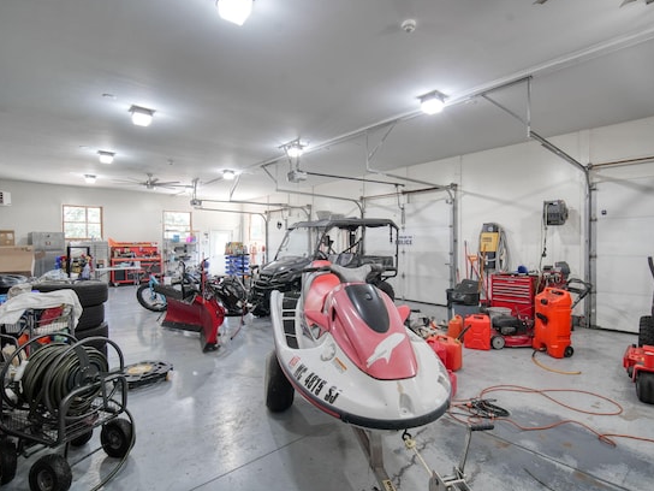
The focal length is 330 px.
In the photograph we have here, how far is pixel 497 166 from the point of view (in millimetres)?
6543

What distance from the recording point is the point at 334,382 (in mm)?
1617

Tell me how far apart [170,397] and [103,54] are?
136 inches

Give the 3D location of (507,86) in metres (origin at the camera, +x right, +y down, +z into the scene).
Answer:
(2.17, -1.91, 3.87)

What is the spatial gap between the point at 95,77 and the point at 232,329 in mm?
3882

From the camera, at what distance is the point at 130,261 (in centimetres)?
1125

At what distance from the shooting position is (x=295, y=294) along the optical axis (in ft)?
11.1

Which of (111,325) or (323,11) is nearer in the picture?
(323,11)

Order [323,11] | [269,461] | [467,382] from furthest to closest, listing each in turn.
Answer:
[467,382], [323,11], [269,461]

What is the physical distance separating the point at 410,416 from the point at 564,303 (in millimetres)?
3548

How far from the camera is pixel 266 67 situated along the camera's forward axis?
144 inches

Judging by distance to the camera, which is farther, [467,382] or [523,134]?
[523,134]

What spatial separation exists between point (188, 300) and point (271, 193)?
823 cm

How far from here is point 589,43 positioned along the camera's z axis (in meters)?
3.07

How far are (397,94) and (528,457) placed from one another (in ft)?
13.1

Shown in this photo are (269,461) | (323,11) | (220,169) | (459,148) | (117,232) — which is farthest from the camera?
(117,232)

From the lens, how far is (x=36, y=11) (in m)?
2.81

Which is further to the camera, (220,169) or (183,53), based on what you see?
(220,169)

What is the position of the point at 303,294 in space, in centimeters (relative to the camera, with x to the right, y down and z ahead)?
(-20, 43, 289)

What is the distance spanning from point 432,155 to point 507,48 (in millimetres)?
4144

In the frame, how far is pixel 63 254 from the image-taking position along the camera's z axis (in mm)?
10646

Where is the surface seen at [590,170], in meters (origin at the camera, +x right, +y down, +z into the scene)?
(4.43, -1.26, 5.36)

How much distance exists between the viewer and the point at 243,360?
405 centimetres
